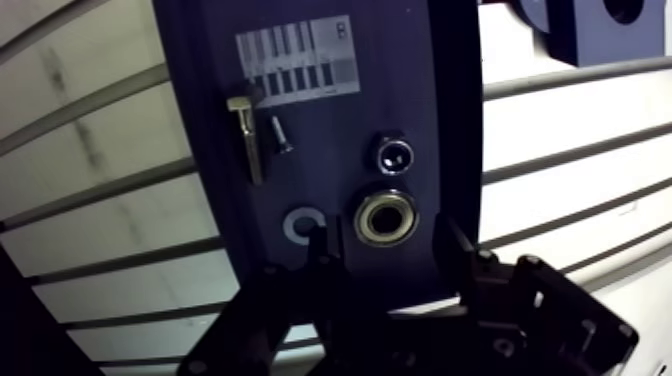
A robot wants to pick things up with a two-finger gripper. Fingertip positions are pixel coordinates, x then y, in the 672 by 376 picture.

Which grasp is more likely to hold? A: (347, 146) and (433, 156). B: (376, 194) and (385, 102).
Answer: A

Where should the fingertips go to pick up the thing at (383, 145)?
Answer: [[353, 171], [427, 131]]

